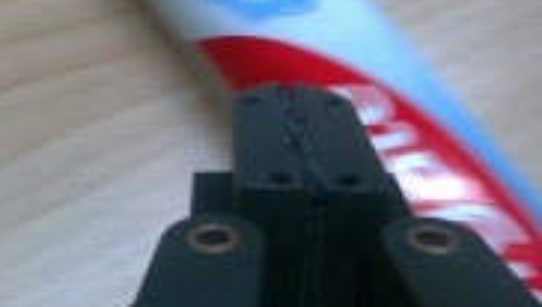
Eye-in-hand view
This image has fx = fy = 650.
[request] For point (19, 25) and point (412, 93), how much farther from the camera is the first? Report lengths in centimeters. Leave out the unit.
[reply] 3.0
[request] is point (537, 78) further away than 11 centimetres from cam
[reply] Yes
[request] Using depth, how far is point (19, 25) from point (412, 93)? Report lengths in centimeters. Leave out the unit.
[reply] 9.9
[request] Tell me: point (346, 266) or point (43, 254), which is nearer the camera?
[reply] point (346, 266)
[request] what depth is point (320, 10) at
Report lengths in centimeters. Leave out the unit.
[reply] 14.1
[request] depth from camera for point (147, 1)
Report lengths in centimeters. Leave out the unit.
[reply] 15.9
